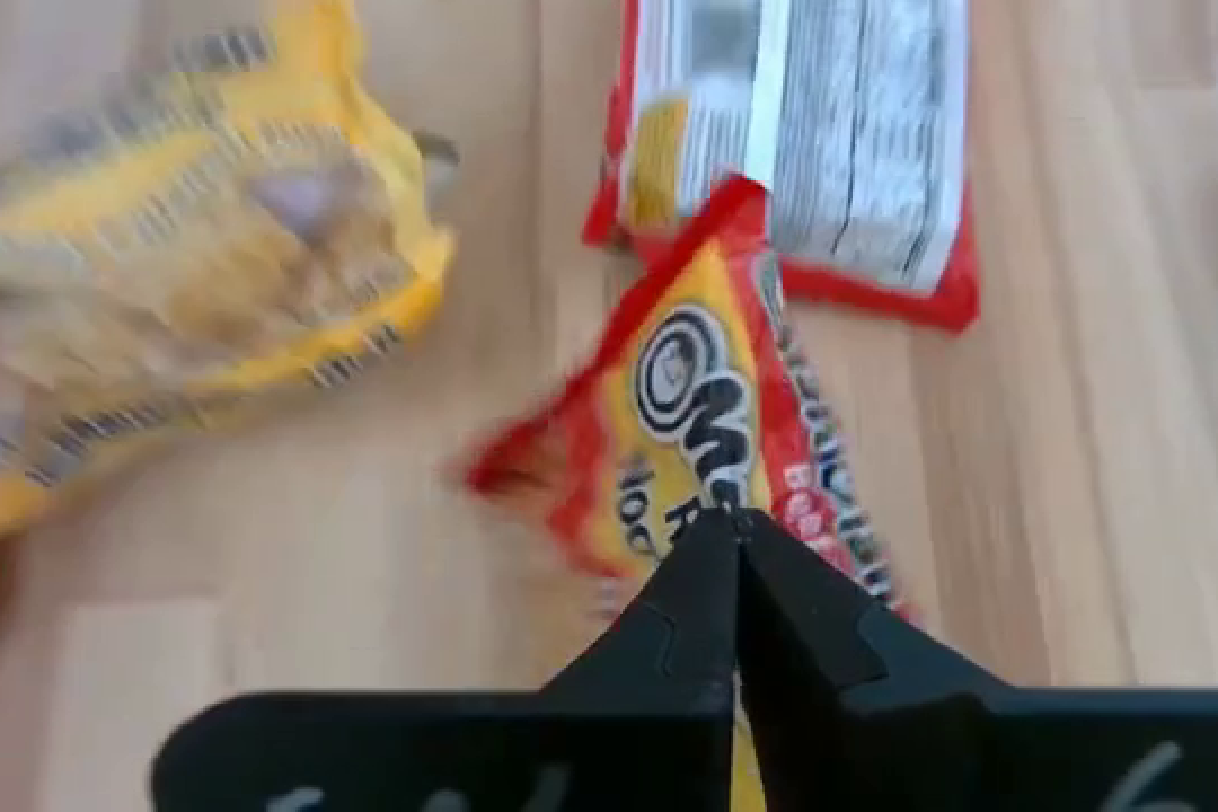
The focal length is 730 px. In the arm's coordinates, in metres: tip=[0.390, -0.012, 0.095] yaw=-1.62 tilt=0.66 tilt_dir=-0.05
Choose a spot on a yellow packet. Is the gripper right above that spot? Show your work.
Yellow packet: pixel (201, 251)
Spot straight below the gripper: (707, 580)
Offset right in the picture: about -0.127 m
Offset up in the picture: about 0.076 m
Picture right, in the arm's axes = (cos(yaw), sin(yaw)) = (cos(-1.62), sin(-1.62)) = (-0.049, -0.999)
Picture up, in the arm's axes = (-sin(yaw), cos(yaw)) = (0.999, -0.049)
Move = offset right * picture right + offset up * picture up = -0.127 * (-0.049, -0.999) + 0.076 * (0.999, -0.049) = (0.082, 0.123) m
Goal = tip + move = (0.390, -0.012) + (0.082, 0.123) = (0.472, 0.111) m
Distance to move = sqrt(0.082^2 + 0.123^2) = 0.148 m
Lined up (within 0.02 m)? 0.148 >= 0.02, so no
